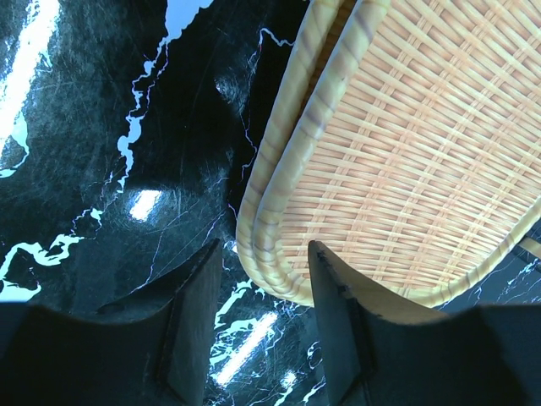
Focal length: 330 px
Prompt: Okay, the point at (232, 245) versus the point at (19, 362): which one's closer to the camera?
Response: The point at (19, 362).

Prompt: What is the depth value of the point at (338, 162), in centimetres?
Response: Approximately 14.9 cm.

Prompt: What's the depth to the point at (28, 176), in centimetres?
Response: Approximately 13.4 cm.

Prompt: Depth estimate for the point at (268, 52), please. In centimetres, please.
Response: Approximately 14.2 cm.

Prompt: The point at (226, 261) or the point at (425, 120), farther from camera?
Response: The point at (226, 261).

